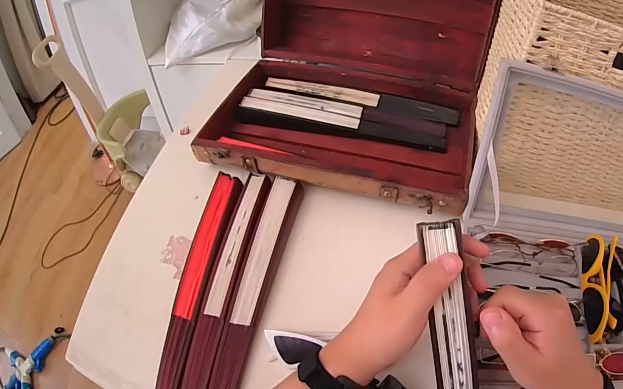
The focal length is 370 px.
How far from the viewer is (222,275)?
42.0cm

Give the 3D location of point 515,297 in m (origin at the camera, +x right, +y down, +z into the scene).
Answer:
(0.148, 0.078, 0.239)

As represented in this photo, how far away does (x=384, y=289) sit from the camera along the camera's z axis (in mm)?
277

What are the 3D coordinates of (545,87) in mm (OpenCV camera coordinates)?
(250, -125, 340)

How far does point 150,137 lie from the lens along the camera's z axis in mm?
1410

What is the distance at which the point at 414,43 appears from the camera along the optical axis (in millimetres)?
591

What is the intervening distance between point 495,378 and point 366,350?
15.2 centimetres

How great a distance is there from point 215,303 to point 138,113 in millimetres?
1302

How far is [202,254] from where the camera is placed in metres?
0.43

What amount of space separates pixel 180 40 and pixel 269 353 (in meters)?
0.68

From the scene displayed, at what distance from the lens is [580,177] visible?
16.60 inches

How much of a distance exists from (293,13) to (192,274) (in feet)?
1.61

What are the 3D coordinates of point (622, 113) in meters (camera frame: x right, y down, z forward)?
(0.359, -0.107, 0.322)

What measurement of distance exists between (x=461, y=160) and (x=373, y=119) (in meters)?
0.15

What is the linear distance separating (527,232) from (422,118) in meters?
0.25

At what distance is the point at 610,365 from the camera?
0.28 m

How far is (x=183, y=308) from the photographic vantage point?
1.301ft

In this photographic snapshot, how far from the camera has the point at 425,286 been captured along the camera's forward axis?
24.6cm
